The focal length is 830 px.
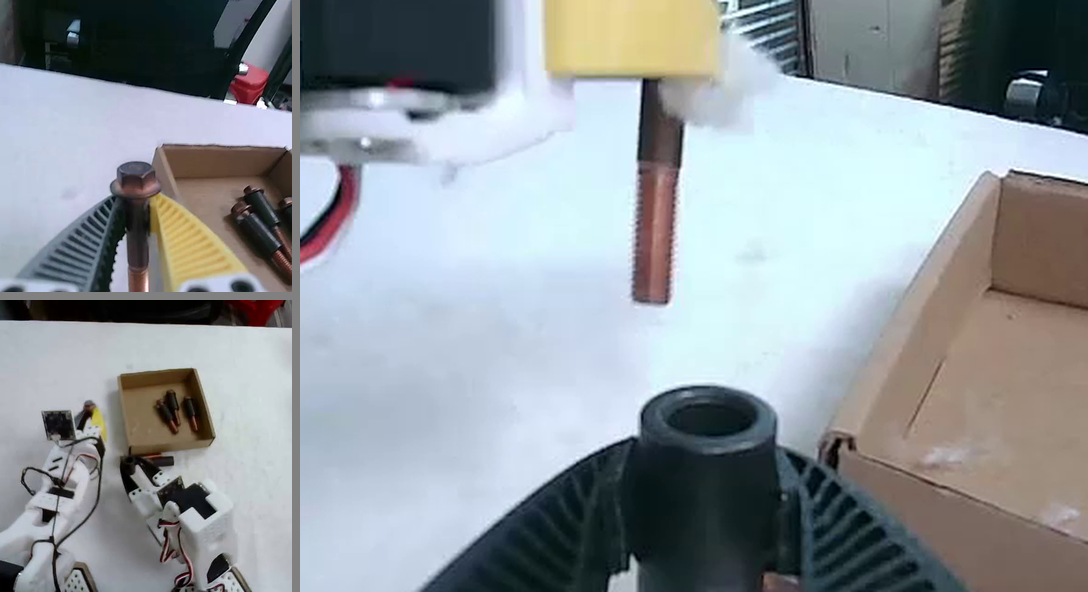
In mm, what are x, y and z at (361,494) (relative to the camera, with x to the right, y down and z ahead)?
(-79, 48, 204)

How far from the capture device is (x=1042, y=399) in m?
0.22

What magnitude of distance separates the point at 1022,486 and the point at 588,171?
240mm

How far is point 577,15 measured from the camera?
0.12m

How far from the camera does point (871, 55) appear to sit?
113.2 cm

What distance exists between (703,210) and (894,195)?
81mm

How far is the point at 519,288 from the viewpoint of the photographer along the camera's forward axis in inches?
11.25

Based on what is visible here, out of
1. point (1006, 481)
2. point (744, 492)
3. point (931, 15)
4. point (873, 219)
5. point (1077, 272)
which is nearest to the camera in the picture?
point (744, 492)

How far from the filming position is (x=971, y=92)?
1.44 meters

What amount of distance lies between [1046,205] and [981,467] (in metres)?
0.10

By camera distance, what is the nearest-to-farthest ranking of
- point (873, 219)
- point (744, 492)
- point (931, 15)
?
point (744, 492) → point (873, 219) → point (931, 15)

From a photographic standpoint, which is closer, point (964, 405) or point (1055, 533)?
point (1055, 533)

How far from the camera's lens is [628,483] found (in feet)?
0.39

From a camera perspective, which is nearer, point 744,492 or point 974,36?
point 744,492

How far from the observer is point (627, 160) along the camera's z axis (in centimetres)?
38.5

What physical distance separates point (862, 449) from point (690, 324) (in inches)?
4.54

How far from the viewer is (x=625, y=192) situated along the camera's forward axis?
0.35 metres

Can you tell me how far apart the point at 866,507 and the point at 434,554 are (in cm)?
11.5

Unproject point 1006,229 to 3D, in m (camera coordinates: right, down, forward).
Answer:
(0.100, -0.021, 0.263)

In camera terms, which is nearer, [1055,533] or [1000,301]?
[1055,533]

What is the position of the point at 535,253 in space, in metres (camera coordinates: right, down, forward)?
(-0.057, -0.015, 0.307)

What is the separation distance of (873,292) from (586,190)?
0.446ft

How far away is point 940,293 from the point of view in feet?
0.70
